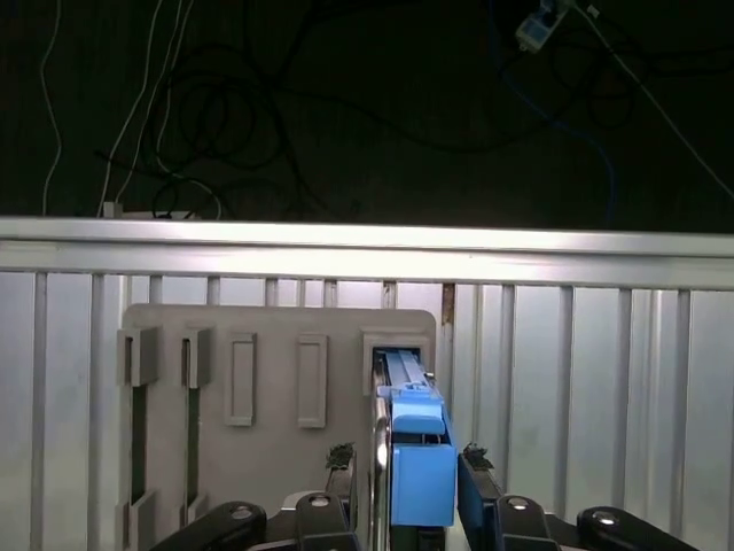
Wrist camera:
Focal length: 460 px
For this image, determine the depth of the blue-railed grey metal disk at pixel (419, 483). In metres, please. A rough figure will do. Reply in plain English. Approximately 0.15 m.
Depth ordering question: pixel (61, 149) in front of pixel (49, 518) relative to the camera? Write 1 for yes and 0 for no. 0
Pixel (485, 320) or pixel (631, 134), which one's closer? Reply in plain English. pixel (485, 320)
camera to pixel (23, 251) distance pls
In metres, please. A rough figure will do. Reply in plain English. 0.31 m or so.
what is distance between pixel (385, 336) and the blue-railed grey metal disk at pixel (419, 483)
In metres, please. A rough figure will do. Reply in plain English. Close to 0.14 m.
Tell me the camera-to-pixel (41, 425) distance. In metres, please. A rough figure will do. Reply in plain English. 0.31 m from the camera.
